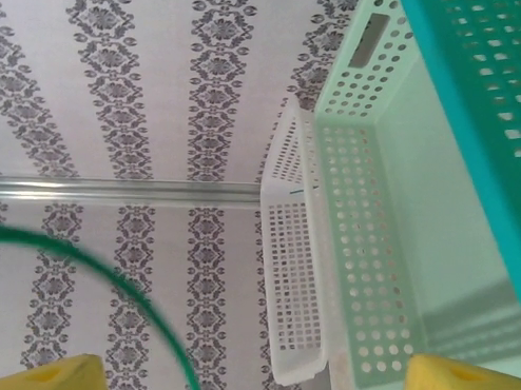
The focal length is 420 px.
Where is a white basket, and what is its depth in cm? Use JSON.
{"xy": [303, 308], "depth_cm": 66.4}
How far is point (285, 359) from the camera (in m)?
0.623
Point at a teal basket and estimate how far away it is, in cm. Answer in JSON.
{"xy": [502, 28], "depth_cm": 22.9}
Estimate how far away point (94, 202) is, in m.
0.794
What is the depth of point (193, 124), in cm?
64.2
